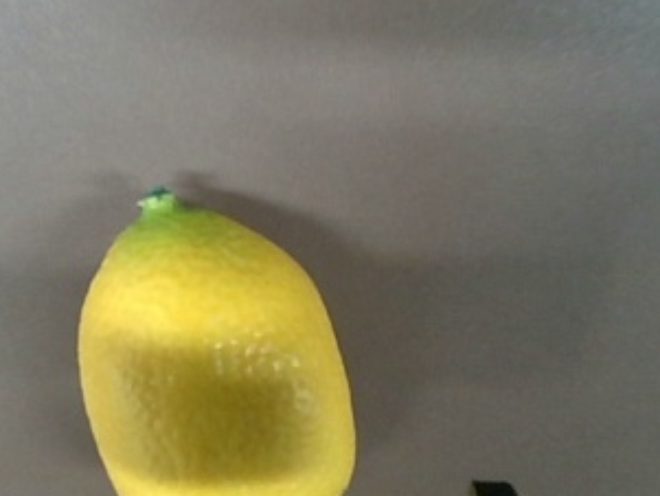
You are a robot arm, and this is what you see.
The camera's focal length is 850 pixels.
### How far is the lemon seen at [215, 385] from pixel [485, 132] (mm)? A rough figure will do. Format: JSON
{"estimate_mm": 95}

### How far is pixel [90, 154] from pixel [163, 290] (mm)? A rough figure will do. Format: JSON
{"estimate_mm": 48}

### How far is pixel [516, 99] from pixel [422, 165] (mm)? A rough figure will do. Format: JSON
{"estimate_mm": 29}

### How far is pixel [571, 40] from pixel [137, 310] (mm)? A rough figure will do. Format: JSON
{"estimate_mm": 126}

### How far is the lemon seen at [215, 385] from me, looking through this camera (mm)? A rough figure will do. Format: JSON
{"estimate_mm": 185}

